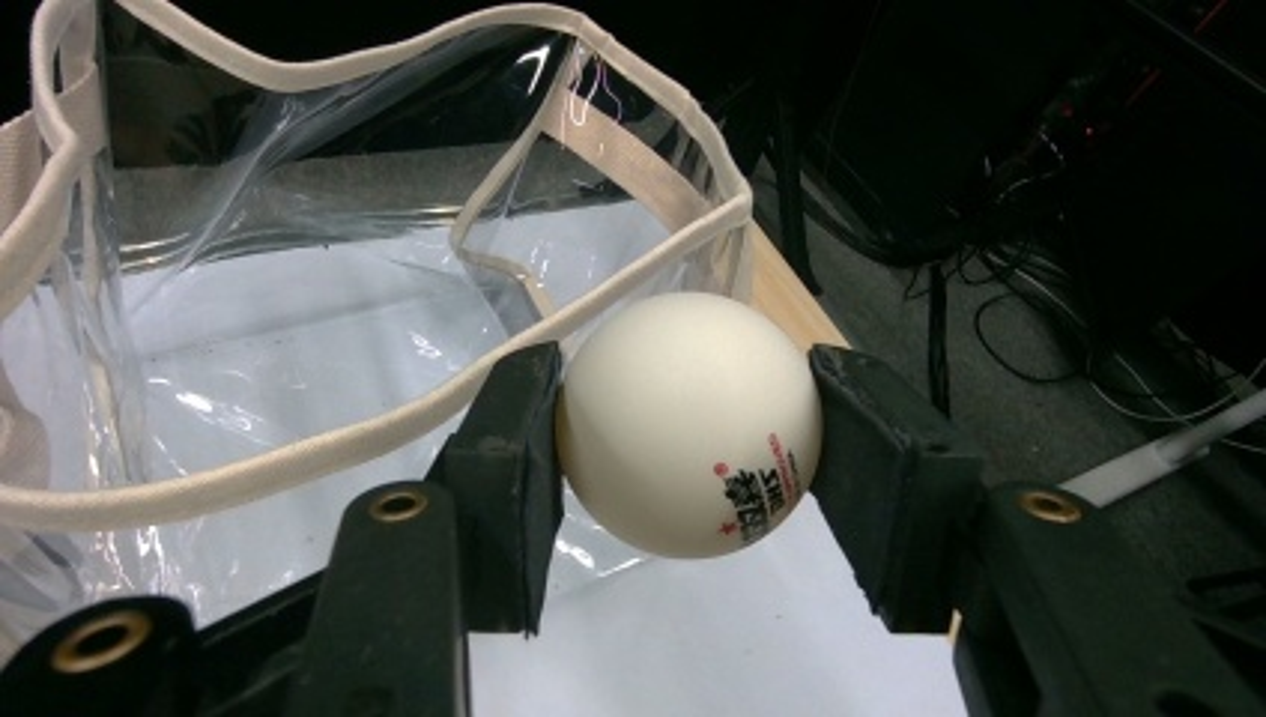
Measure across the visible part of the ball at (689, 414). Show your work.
True size ≈ 3.7 cm
Endpoints: (689, 294), (689, 557)
Size in pixels = 557 - 294 = 263 px
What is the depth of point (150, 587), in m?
0.285
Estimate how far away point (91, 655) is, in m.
0.054
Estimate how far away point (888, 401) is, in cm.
8.1
